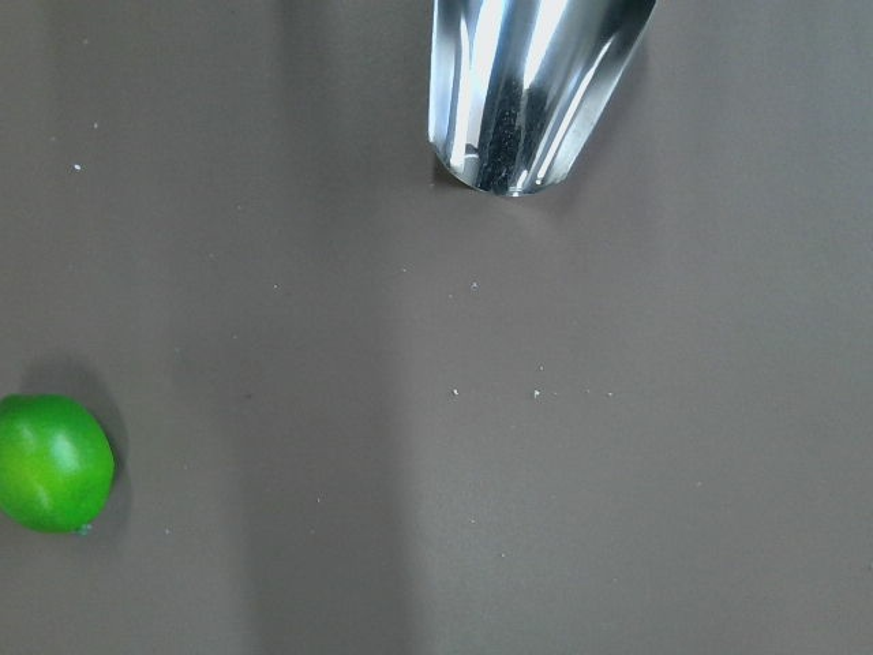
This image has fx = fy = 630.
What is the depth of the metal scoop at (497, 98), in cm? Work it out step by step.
Real size ≈ 8.2 cm
Opposite edges: (428, 98), (610, 98)
Size in the image = 610 − 428 = 182 px
Distance from the camera = focal length × real size ÷ size in the image = 630 × 8.2 ÷ 182 = 28.4 cm
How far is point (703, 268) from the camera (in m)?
0.310
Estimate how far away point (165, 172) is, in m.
0.321
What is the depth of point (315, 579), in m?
0.332
